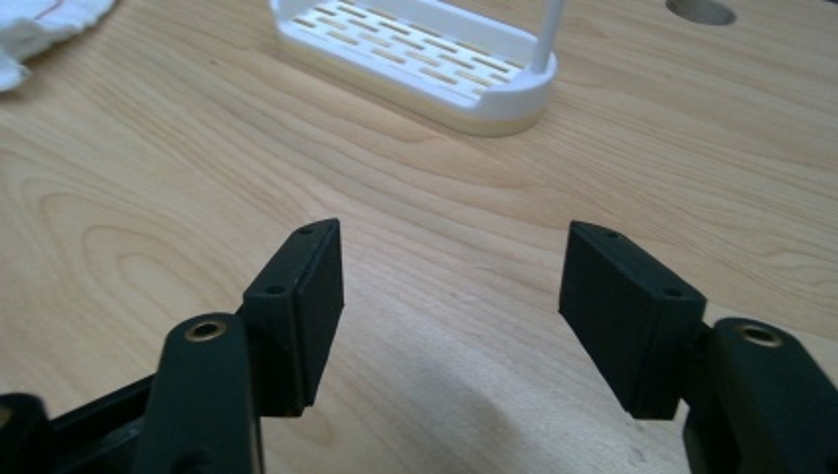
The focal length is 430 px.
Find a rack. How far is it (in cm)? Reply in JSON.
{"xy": [425, 60], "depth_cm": 22.7}
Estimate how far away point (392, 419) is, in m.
0.124
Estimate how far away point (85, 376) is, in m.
0.129
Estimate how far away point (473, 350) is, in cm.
13.9
